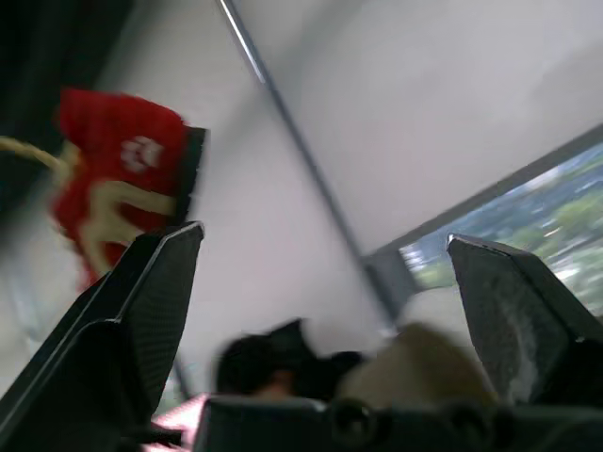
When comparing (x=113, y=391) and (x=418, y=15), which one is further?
(x=418, y=15)

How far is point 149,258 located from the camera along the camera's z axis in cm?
7.5

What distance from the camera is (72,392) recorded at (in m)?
0.060

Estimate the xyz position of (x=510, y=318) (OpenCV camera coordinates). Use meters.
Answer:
(0.043, 0.019, 0.075)

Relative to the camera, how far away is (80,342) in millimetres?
61

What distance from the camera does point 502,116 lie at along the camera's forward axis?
80.2 cm

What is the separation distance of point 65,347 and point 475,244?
9.0 centimetres

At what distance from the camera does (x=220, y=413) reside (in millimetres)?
46

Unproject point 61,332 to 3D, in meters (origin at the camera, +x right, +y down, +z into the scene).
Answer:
(-0.042, 0.019, 0.063)

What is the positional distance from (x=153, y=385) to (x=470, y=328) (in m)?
0.075

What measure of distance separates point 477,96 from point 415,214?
310 millimetres

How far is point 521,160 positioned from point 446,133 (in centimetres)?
17.6

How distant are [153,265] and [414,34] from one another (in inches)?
38.83

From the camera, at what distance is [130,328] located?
65mm

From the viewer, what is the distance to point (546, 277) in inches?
2.83

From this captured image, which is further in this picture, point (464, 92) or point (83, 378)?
point (464, 92)

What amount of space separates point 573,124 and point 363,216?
1.699ft

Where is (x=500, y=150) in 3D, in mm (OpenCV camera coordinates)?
(444, -168, 815)

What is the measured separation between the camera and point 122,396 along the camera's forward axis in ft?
0.234

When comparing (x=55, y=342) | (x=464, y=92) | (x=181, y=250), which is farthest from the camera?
(x=464, y=92)

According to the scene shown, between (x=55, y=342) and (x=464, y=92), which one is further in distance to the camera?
(x=464, y=92)

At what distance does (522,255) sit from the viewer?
7.8 cm

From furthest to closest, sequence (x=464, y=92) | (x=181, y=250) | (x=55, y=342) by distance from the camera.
(x=464, y=92)
(x=181, y=250)
(x=55, y=342)
